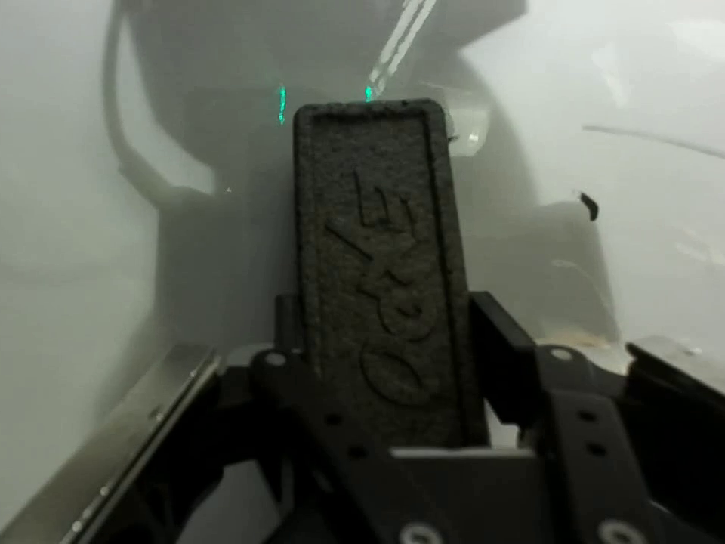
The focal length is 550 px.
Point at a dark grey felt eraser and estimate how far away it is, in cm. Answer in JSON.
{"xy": [381, 242], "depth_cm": 16.5}
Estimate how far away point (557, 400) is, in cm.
10.0
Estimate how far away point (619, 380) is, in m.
0.124
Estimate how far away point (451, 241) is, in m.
0.162
